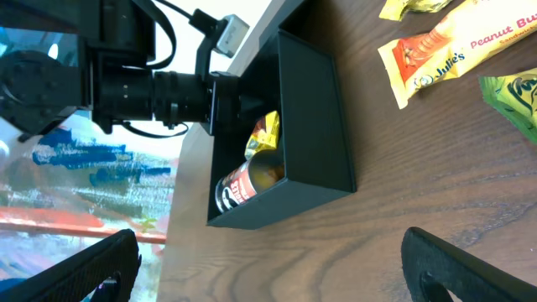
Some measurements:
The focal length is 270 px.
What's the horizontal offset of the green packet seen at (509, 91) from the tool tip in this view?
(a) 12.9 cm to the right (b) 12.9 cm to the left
a
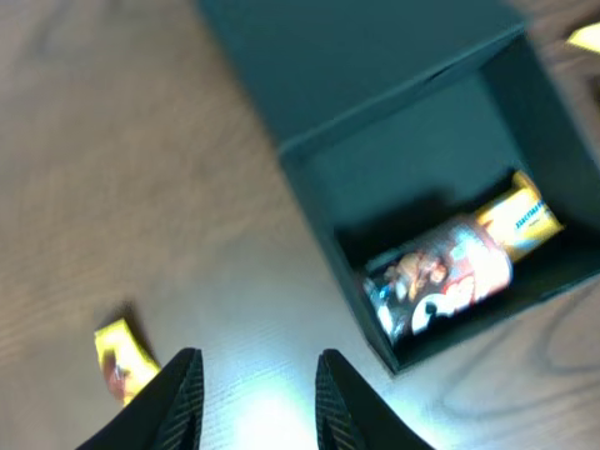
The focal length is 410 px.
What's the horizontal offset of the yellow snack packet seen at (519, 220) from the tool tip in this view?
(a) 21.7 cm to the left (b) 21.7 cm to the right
b
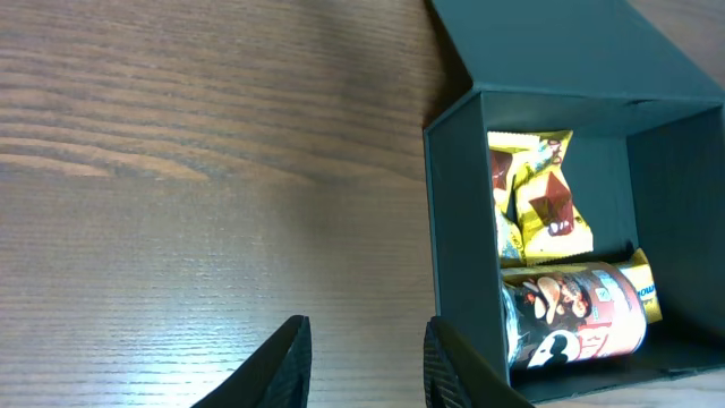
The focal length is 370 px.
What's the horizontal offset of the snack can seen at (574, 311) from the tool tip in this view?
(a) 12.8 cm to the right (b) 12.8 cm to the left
a
